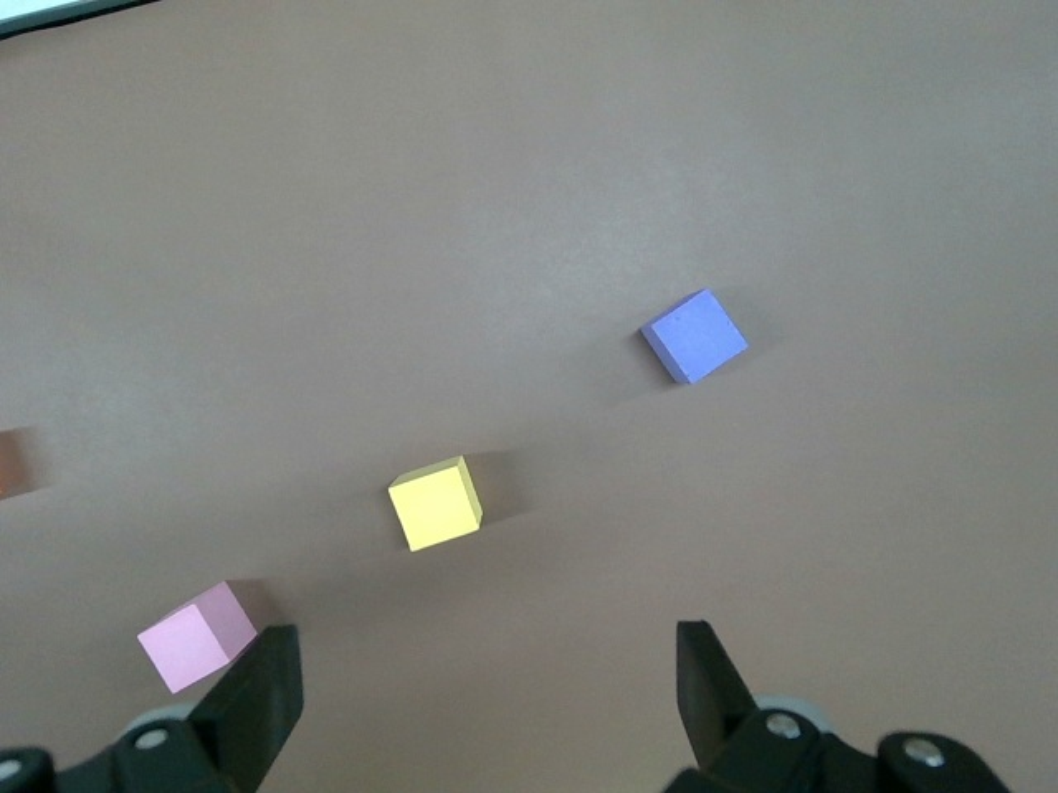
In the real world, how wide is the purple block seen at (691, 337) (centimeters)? 6.5 cm
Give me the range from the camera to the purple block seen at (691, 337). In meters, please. 0.540 m
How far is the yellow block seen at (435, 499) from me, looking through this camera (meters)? 0.548 m
